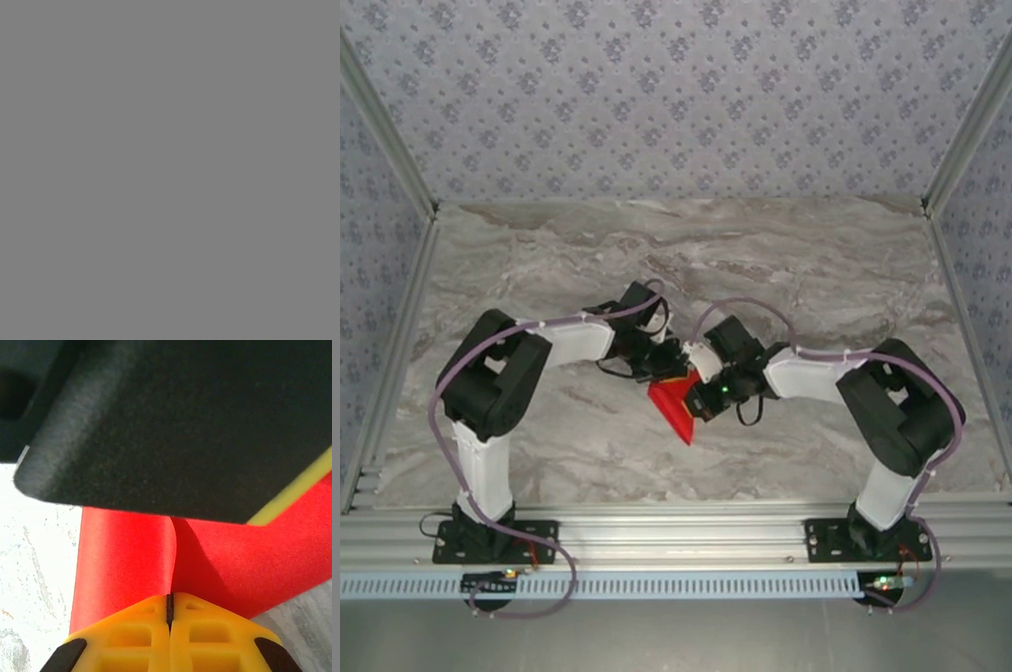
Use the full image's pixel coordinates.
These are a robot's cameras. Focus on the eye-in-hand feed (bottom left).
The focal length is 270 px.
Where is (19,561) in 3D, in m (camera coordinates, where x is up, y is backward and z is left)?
(-0.028, -0.137, 0.075)

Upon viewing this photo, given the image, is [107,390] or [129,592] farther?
[129,592]

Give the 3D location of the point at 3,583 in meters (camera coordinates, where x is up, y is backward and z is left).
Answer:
(-0.042, -0.143, 0.087)

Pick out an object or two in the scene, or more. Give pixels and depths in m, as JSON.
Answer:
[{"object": "black housing", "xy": [207, 423], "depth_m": 0.033}]

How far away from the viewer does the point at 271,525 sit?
80mm

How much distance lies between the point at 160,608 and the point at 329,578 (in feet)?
0.159

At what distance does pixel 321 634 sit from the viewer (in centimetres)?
7.6

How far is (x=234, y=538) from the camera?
0.281 feet

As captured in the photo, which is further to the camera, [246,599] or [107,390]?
[246,599]

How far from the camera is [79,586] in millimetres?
114

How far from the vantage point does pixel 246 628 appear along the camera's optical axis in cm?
6.7

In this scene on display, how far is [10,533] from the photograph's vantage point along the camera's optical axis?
5.52 inches

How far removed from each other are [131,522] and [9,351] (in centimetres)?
7.6

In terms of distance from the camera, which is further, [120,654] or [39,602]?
[39,602]

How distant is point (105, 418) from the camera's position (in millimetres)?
30

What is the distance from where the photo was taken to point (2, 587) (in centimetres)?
14.4

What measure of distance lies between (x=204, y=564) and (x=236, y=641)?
0.101 ft

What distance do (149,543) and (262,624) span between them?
0.151 feet
